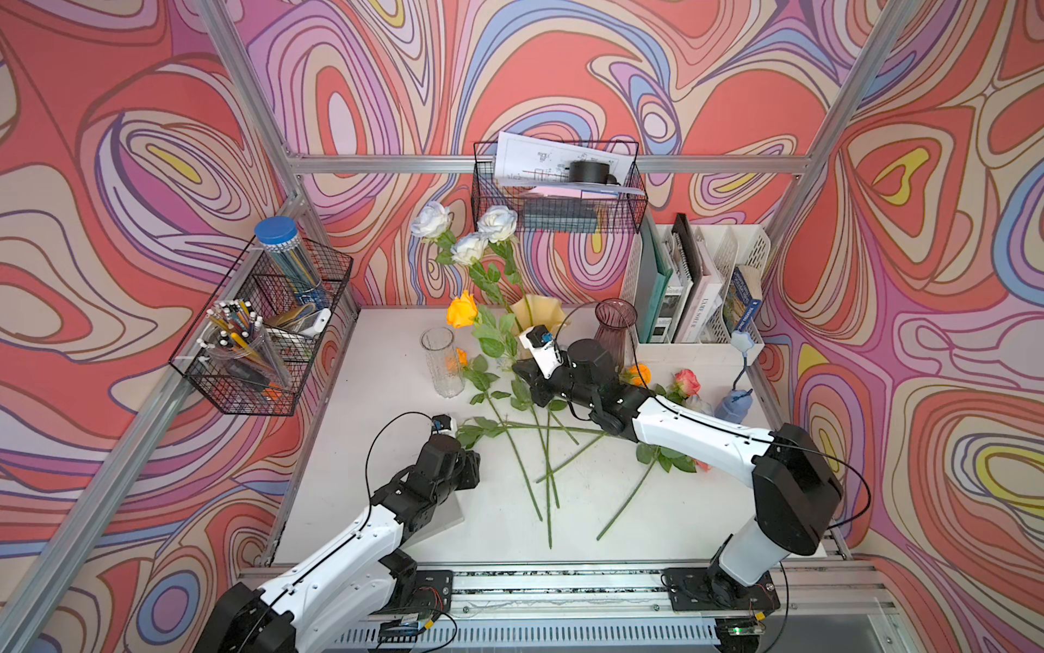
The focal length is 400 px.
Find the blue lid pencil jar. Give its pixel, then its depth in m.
(280, 235), 0.701 m
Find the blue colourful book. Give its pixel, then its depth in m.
(743, 300), 1.018 m
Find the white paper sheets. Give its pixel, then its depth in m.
(522, 160), 0.871 m
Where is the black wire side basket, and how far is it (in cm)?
(250, 350), 62.5 cm
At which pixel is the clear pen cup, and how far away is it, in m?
(233, 334), 0.576 m
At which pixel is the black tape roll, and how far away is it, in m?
(598, 171), 0.837 m
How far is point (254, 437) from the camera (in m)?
0.832
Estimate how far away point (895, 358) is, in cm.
71.4
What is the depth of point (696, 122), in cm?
87.4
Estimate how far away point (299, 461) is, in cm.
96.7
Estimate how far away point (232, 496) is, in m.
0.763
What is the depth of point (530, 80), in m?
0.812
